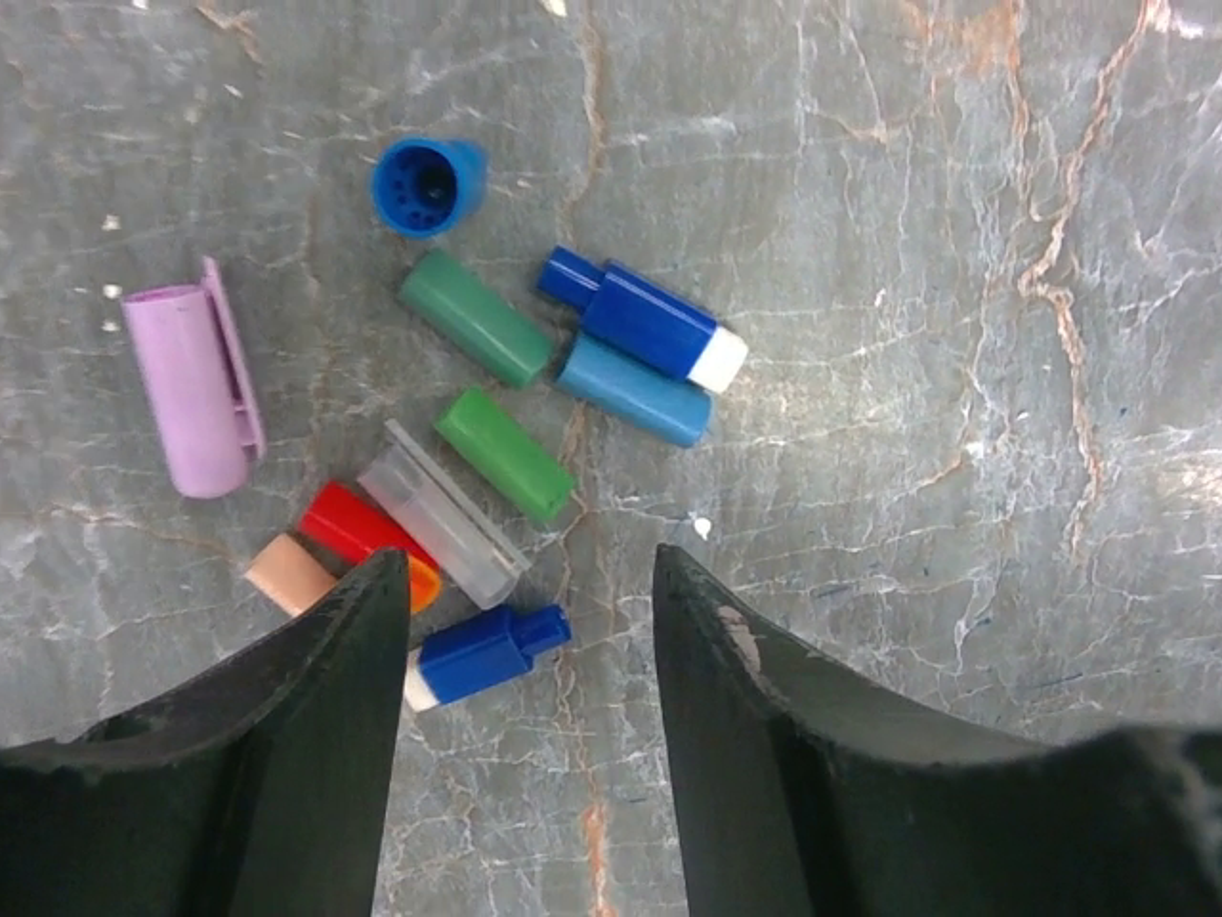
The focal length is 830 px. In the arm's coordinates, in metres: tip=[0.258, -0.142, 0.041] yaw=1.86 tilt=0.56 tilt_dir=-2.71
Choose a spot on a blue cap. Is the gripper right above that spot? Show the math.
Blue cap: pixel (659, 402)
Spot straight below the gripper: (539, 519)
Gap right in the image ≈ 0.024 m
Gap up in the image ≈ 0.025 m
Image right, in the arm's axes = (cos(yaw), sin(yaw)) = (cos(1.86), sin(1.86)) = (-0.285, 0.958)
Image up, in the arm's axes = (-sin(yaw), cos(yaw)) = (-0.958, -0.285)
Move = gap right · image right + gap up · image up = 0.024 · (-0.285, 0.958) + 0.025 · (-0.958, -0.285) = (-0.031, 0.016) m
Target = tip + move = (0.258, -0.142) + (-0.031, 0.016) = (0.227, -0.126) m
Distance to move = √((-0.031)² + 0.016²) = 0.035 m
Lined up (within 0.02 m)? 0.035 ≥ 0.02, so no
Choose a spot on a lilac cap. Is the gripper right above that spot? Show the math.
Lilac cap: pixel (180, 319)
Spot straight below the gripper: (539, 519)
Gap right in the image ≈ -0.062 m
Gap up in the image ≈ 0.043 m
Image right, in the arm's axes = (cos(yaw), sin(yaw)) = (cos(1.86), sin(1.86)) = (-0.285, 0.958)
Image up, in the arm's axes = (-sin(yaw), cos(yaw)) = (-0.958, -0.285)
Move = gap right · image right + gap up · image up = -0.062 · (-0.285, 0.958) + 0.043 · (-0.958, -0.285) = (-0.024, -0.072) m
Target = tip + move = (0.258, -0.142) + (-0.024, -0.072) = (0.234, -0.214) m
Distance to move = √((-0.024)² + (-0.072)²) = 0.076 m
Lined up (within 0.02 m)? 0.076 ≥ 0.02, so no
